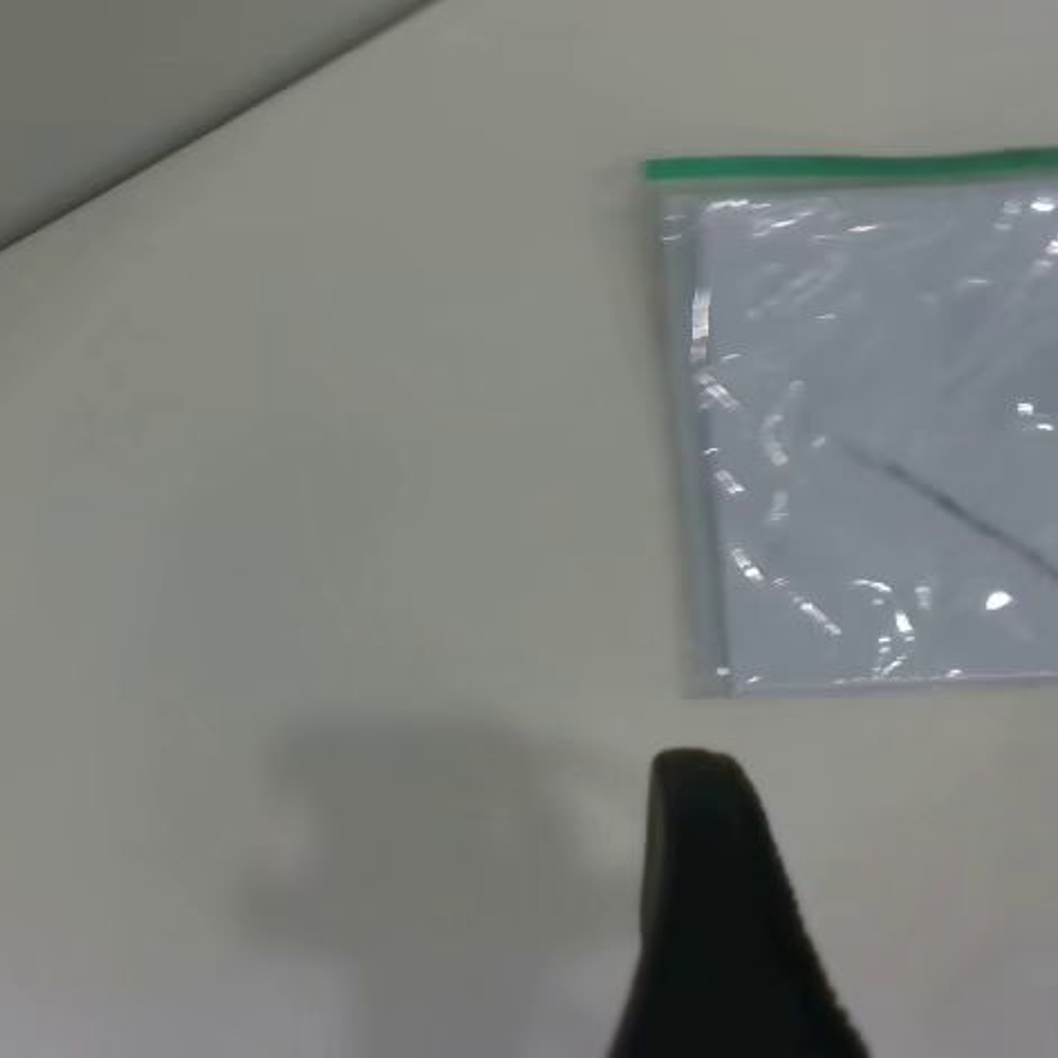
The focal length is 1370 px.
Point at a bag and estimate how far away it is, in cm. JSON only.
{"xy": [924, 433], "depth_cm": 60.2}
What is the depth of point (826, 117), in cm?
63.2
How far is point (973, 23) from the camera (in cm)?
63.9
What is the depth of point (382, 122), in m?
0.636
